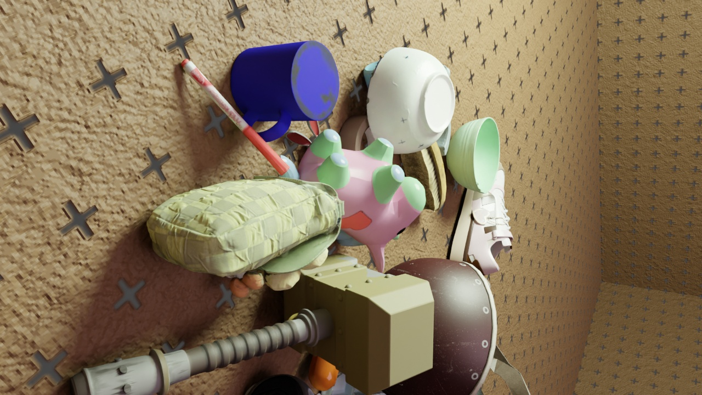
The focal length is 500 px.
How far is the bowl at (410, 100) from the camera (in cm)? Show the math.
Edge pixels: (410, 47), (410, 153)
Actual size ≈ 15.0 cm
Size in pixels = 153 - 47 = 106 px
Distance = focal length * actual size / size in pixels = 500 * 15.0 / 106 = 70.8 cm
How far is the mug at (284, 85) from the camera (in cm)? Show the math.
Edge pixels: (230, 90), (339, 90)
Actual size ≈ 11.4 cm
Size in pixels = 339 - 230 = 109 px
Distance = focal length * actual size / size in pixels = 500 * 11.4 / 109 = 52.3 cm
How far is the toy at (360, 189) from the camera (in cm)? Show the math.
Edge pixels: (306, 149), (410, 224)
Actual size ≈ 16.2 cm
Size in pixels = sqrt((410 - 306)^2 + (224 - 149)^2) = 128 px
Distance = focal length * actual size / size in pixels = 500 * 16.2 / 128 = 63.3 cm
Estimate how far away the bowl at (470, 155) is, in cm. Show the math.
Edge pixels: (482, 118), (482, 193)
Actual size ≈ 15.0 cm
Size in pixels = 193 - 118 = 75 px
Distance = focal length * actual size / size in pixels = 500 * 15.0 / 75 = 100.0 cm
